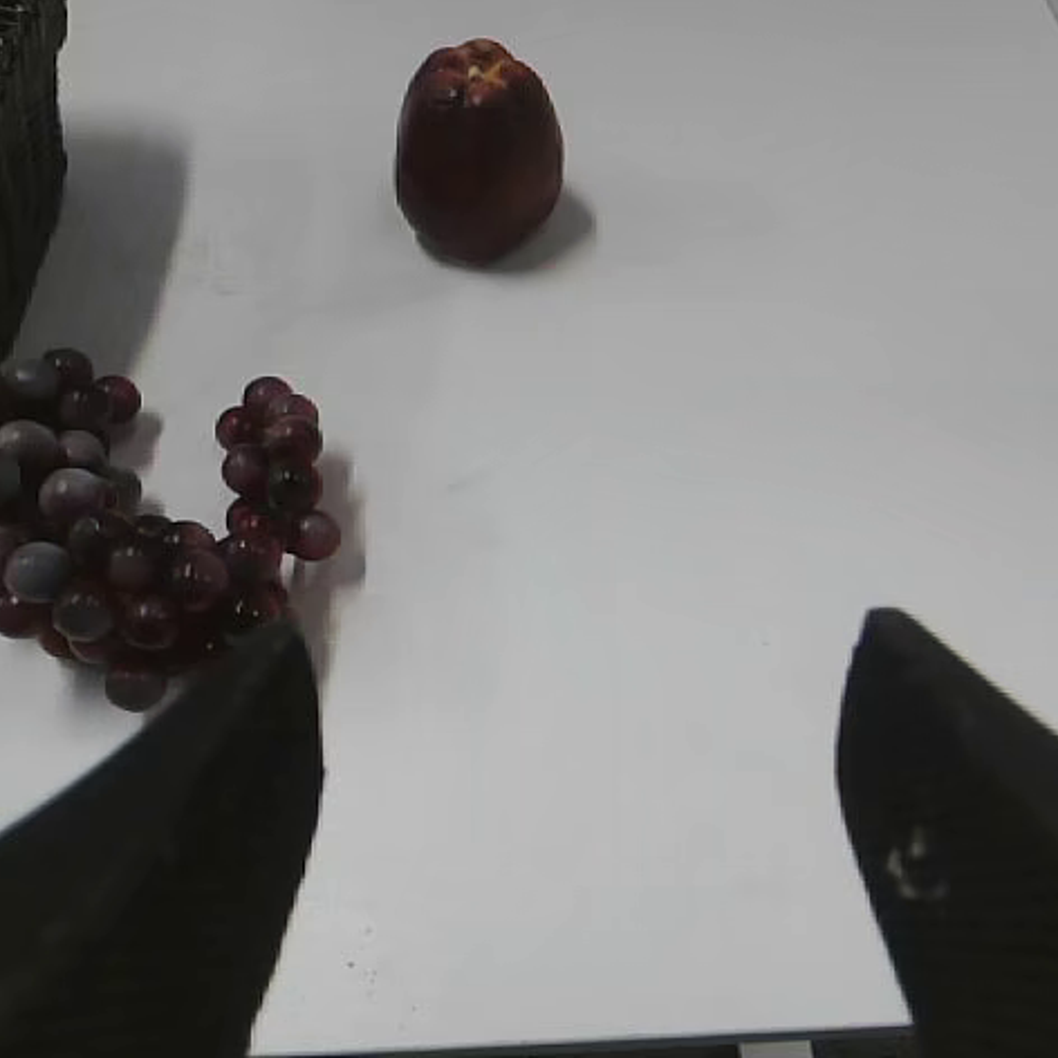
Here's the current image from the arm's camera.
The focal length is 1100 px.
check: width of the fruit seen at (x=480, y=137) < 96mm? yes
